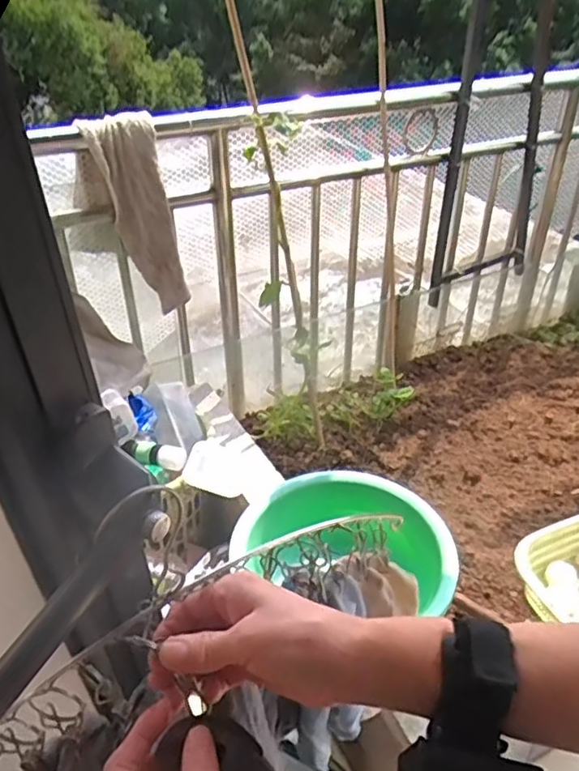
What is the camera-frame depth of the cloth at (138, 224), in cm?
132.6
